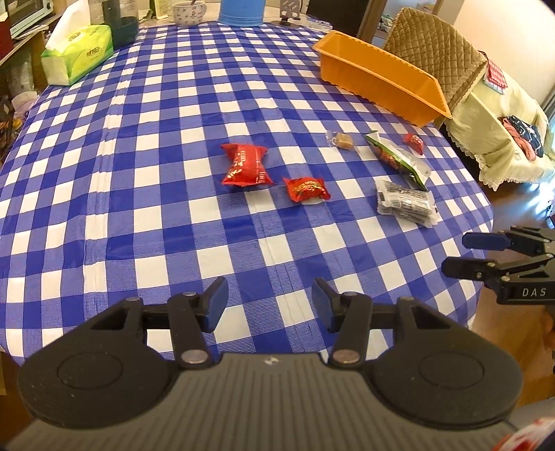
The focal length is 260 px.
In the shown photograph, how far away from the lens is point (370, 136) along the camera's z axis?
317 mm

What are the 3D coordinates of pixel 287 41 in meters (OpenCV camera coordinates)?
(0.042, -0.442, 0.533)

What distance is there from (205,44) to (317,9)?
787 millimetres

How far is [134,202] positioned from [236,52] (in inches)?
15.42

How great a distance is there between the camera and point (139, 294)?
0.190 m

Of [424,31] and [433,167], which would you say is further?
[424,31]

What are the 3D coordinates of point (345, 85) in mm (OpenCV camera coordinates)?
(138, -245, 417)

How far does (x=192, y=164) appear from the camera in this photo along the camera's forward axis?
27.1 cm

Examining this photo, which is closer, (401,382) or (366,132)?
(401,382)

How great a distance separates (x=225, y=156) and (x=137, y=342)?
0.813ft

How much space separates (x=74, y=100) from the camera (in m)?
0.312

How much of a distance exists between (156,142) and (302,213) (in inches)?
7.53

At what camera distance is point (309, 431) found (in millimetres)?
37

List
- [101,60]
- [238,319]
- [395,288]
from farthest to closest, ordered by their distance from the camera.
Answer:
[101,60] → [395,288] → [238,319]

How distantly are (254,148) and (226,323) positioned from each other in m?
0.172

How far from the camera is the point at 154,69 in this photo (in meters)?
0.378

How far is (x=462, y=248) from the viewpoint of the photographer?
10.92 inches

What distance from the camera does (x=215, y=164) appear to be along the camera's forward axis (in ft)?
0.907

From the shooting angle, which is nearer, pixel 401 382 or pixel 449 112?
pixel 401 382

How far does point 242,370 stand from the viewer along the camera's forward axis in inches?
2.15

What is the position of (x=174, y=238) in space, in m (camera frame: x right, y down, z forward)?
(-0.087, 0.017, 0.223)

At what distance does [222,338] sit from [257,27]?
0.733 m

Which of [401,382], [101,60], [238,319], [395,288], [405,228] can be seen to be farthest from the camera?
[101,60]
